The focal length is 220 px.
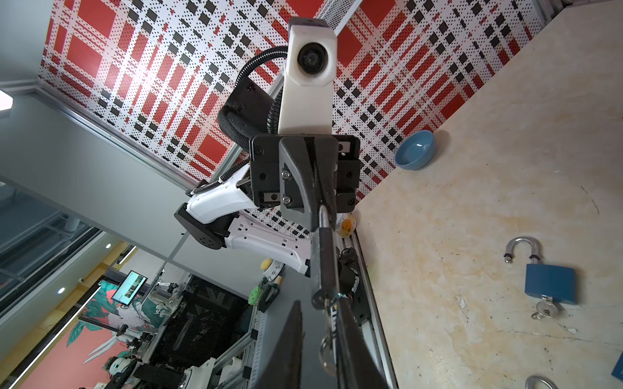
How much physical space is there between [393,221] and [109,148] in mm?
904

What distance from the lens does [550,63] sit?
463 mm

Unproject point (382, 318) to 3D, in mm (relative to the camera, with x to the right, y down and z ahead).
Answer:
(137, 247, 448)

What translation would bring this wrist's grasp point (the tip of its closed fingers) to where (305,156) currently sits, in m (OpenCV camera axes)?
(-0.006, -0.074, 0.068)

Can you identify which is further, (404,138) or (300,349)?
(404,138)

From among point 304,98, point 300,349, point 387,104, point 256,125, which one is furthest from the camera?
point 387,104

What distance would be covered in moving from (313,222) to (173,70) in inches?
27.59

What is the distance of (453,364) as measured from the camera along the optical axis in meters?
0.319

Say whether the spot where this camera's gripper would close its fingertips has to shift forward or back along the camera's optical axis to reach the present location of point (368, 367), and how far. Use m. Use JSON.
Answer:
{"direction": "back", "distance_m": 0.040}

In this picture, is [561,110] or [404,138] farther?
[404,138]

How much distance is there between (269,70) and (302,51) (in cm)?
52.8

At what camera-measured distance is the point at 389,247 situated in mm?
535

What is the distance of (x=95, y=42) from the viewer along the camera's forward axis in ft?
1.868

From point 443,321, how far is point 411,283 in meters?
0.085

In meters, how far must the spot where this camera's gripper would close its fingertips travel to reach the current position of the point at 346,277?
0.460

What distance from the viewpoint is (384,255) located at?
20.99 inches

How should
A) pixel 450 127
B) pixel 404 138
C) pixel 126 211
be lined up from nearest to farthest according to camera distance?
pixel 450 127, pixel 404 138, pixel 126 211

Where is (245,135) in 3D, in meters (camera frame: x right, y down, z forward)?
(-0.081, -0.060, 0.255)

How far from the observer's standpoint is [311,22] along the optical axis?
0.153 meters

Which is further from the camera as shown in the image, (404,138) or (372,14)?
(404,138)

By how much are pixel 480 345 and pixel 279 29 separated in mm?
730

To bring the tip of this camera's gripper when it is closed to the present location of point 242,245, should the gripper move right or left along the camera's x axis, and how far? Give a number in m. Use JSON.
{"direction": "left", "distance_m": 0.161}

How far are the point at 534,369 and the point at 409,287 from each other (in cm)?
19.4

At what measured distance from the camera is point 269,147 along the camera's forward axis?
18.6cm

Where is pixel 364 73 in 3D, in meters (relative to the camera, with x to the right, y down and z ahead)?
(0.141, -0.313, 0.626)

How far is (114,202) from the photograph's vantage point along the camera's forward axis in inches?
31.57

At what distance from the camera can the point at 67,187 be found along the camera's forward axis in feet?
2.508
